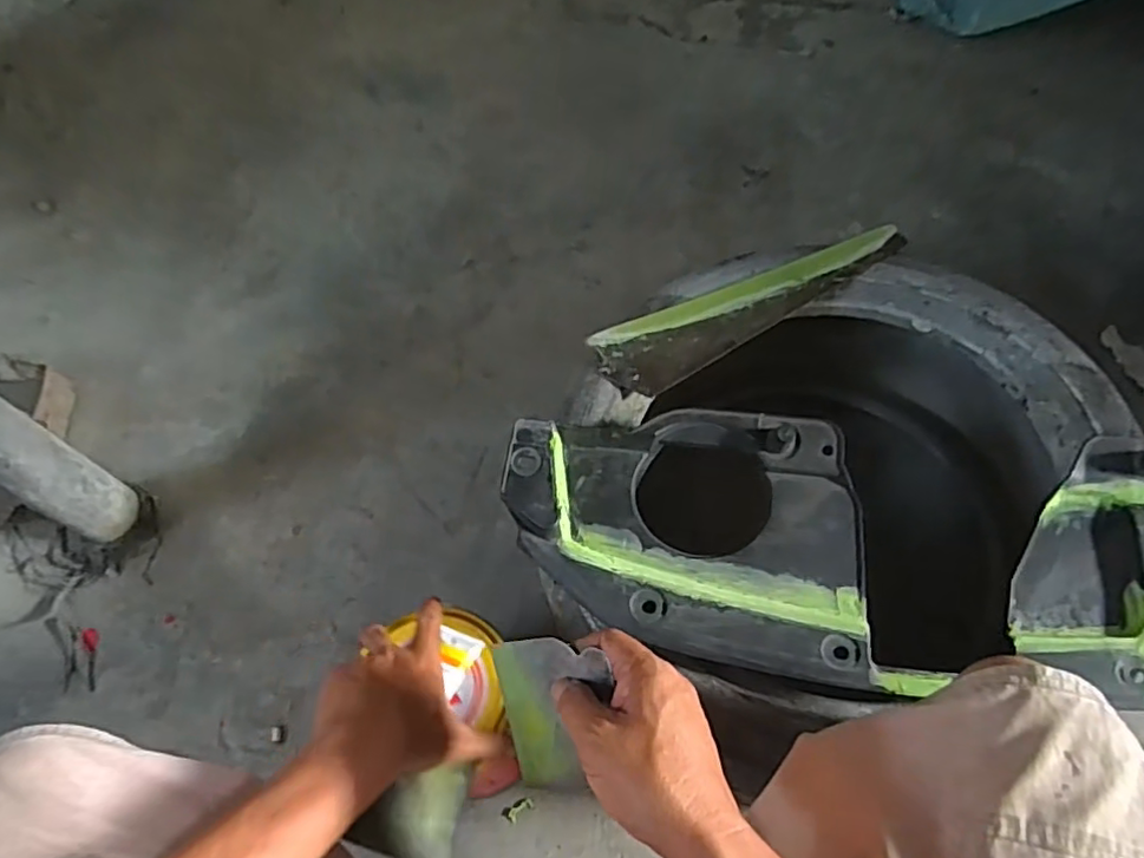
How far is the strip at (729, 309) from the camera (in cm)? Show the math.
Edge pixels: (594, 357), (902, 242)
Real size ≈ 33.3 cm
Apparent size = √((902 - 594)² + (357 - 242)²) = 329 px
Focal length ≈ 700 px
Distance = focal length · real size / apparent size = 700 · 33.3 / 329 = 70.9 cm
